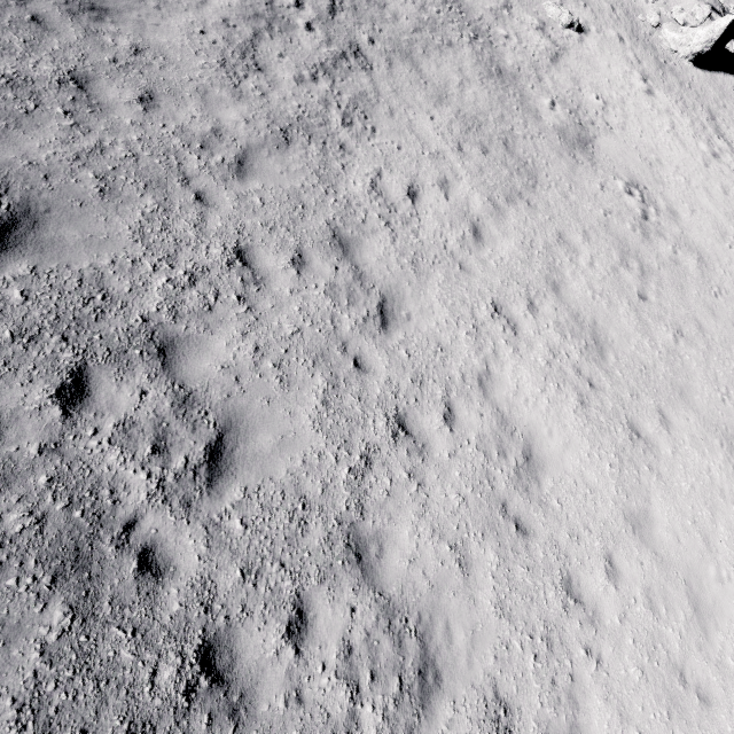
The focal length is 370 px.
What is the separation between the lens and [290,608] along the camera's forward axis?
15.6ft

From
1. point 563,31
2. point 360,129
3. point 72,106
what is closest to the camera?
point 72,106

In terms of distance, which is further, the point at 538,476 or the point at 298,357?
the point at 538,476

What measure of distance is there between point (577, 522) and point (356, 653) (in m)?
4.82

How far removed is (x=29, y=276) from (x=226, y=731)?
6014 millimetres

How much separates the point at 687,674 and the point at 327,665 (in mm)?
6605

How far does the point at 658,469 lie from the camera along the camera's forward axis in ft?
27.1

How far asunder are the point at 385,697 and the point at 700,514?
309 inches

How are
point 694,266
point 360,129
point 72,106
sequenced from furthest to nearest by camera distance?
point 694,266 → point 360,129 → point 72,106

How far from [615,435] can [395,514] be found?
5771 mm

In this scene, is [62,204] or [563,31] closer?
[62,204]

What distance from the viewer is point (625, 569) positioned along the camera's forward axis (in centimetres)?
696

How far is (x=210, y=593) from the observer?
14.6 ft

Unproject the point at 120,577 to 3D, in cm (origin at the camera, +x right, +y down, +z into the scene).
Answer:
(-277, 237, 412)

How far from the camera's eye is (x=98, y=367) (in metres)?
4.86

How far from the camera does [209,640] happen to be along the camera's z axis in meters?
4.26

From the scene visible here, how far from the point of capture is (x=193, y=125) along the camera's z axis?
7.21 meters

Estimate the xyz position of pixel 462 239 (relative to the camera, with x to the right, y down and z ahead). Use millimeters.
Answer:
(2456, -3280, 9414)

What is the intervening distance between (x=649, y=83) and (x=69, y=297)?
27550 mm

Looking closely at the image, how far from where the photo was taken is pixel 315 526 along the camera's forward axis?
17.3ft

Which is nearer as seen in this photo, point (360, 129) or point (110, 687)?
point (110, 687)

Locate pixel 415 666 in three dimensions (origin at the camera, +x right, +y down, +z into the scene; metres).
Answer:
(0.67, 4.15, 5.08)

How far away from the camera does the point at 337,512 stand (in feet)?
18.0
